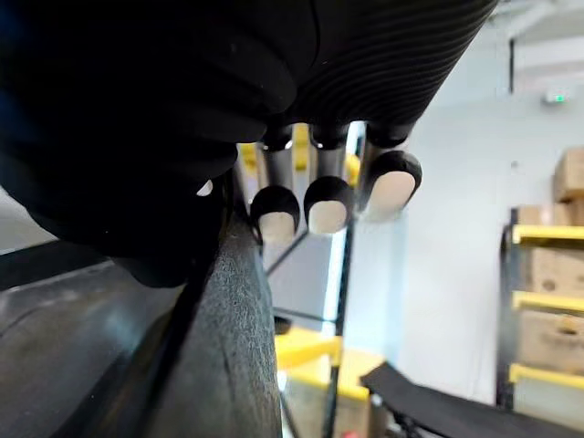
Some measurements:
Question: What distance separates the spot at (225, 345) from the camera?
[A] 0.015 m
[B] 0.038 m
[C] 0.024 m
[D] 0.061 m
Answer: [D]

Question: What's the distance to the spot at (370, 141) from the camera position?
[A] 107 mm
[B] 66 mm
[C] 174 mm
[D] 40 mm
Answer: [A]

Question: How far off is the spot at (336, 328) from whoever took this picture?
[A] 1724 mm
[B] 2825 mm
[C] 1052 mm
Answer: [C]

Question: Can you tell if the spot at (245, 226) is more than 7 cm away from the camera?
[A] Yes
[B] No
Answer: [A]

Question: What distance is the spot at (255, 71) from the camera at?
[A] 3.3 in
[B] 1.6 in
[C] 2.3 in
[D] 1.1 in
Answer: [C]

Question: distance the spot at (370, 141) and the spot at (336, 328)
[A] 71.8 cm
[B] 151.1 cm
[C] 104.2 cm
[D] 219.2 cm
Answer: [C]

